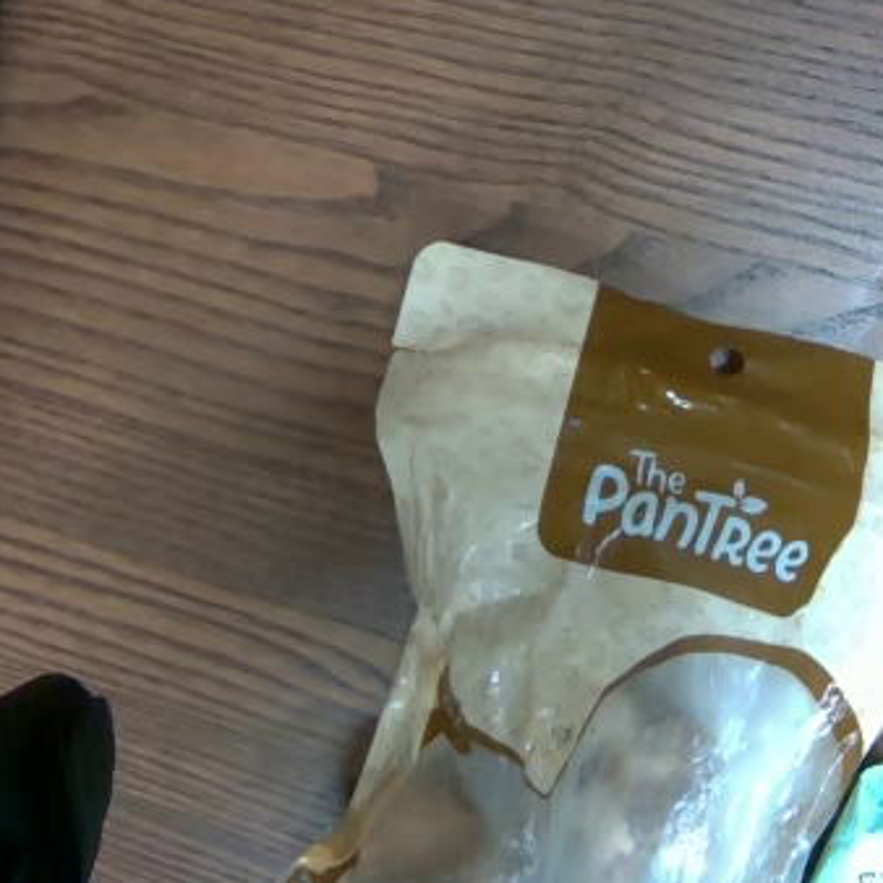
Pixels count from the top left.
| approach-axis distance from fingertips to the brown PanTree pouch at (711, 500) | 8.6 cm |
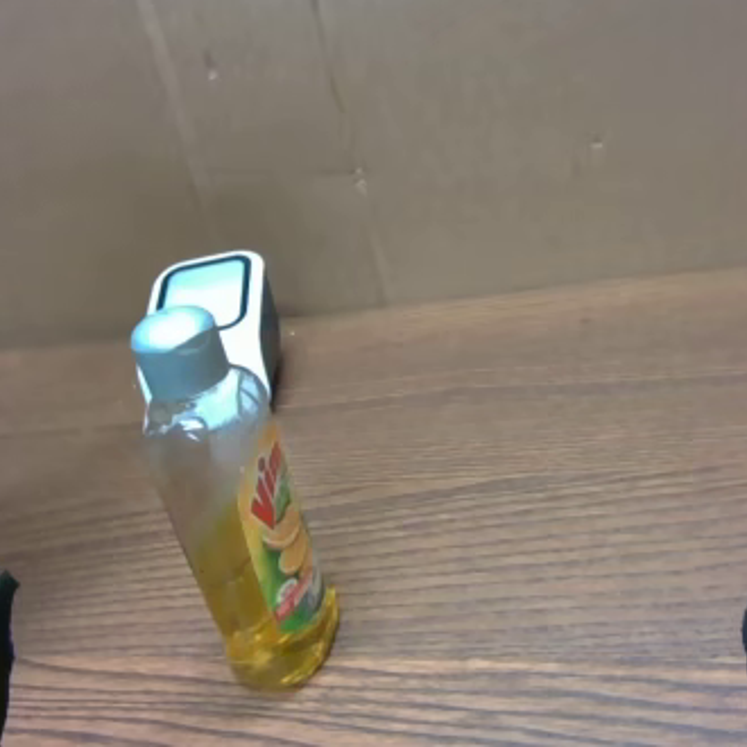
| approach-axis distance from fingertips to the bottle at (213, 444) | 15.0 cm |
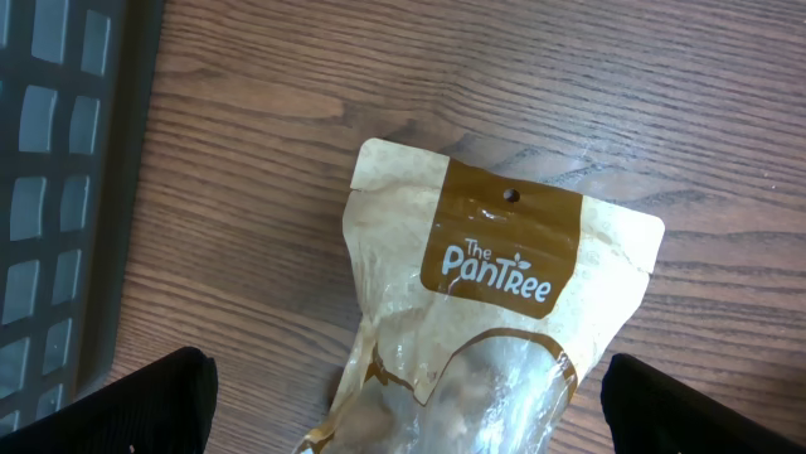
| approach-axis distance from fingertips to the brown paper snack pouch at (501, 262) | 8.8 cm |
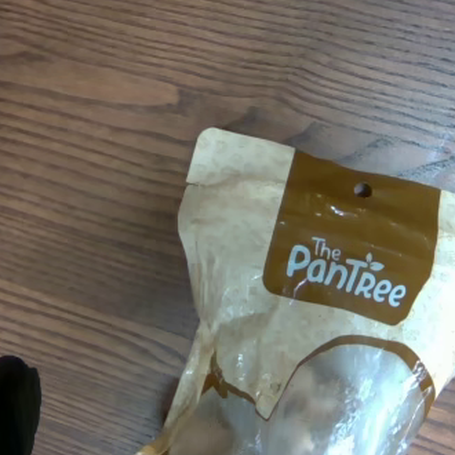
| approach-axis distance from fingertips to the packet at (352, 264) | 8.7 cm |
